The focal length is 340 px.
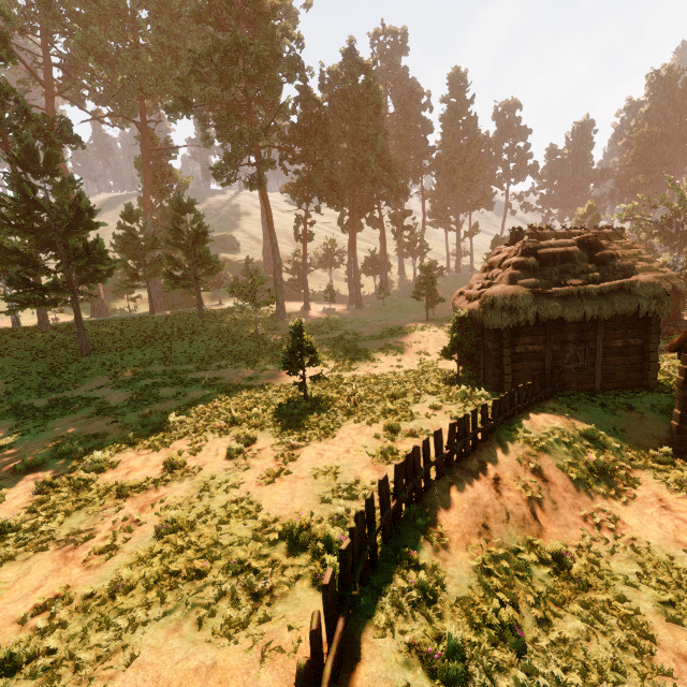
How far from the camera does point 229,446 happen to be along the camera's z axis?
413 inches

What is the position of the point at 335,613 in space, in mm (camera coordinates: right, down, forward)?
(-97, 3260, 4148)

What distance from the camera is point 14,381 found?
20.2 m

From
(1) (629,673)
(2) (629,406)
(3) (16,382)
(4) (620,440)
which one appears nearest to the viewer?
(1) (629,673)

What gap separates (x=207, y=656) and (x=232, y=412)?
32.9 ft

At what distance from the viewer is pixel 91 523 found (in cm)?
777

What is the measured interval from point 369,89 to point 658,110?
62.0m

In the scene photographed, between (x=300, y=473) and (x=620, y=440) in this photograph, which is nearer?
(x=300, y=473)

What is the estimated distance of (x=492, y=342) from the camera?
14477 millimetres

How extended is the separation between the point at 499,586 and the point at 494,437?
186 inches

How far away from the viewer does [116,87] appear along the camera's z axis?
138 ft

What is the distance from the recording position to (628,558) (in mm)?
7168

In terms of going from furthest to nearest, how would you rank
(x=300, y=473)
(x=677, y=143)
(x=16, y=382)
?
(x=677, y=143), (x=16, y=382), (x=300, y=473)

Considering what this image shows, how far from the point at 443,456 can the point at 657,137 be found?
81.9 meters

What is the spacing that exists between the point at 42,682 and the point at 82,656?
43 cm

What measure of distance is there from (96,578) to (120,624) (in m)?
1.69

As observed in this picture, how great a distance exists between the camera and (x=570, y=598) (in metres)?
6.37

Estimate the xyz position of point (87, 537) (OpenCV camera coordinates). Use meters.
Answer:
(-5.37, 4.07, 7.21)

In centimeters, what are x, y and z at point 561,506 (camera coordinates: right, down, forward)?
(539, 401, 847)

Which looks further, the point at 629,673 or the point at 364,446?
the point at 364,446

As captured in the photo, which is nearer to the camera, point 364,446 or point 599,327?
point 364,446

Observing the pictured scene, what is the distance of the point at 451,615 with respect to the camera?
5.37m

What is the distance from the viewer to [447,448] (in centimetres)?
868
